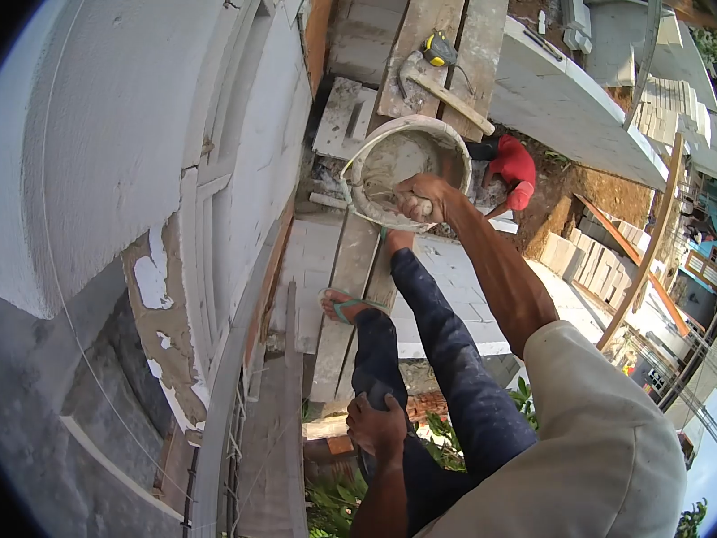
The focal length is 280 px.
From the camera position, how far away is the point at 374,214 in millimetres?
626

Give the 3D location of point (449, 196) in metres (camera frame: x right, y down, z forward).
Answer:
(0.148, -0.119, 0.426)

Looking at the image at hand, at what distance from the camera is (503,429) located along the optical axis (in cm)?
42.8

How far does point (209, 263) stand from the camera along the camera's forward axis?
37.6cm

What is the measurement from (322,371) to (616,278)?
3109 millimetres

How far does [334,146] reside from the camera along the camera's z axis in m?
1.748

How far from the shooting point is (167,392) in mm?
372

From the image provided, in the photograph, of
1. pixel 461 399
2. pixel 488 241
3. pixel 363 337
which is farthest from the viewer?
pixel 363 337

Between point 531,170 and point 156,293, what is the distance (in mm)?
2500

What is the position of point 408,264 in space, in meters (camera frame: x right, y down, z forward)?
(0.139, -0.012, 0.769)

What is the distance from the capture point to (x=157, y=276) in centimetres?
26.5

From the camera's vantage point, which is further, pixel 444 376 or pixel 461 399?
pixel 444 376

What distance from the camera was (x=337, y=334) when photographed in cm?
100.7

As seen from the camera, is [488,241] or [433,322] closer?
[488,241]

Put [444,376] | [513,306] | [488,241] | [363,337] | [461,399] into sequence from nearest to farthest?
[513,306]
[488,241]
[461,399]
[444,376]
[363,337]

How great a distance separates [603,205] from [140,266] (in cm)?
428.4

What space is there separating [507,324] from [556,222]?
3.388 metres

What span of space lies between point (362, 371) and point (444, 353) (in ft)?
0.724

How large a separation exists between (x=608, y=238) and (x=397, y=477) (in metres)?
3.501

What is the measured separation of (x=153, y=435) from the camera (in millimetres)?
1154

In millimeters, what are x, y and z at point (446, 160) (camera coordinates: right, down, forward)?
(230, -287, 664)

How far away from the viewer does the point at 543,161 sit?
2.431 meters
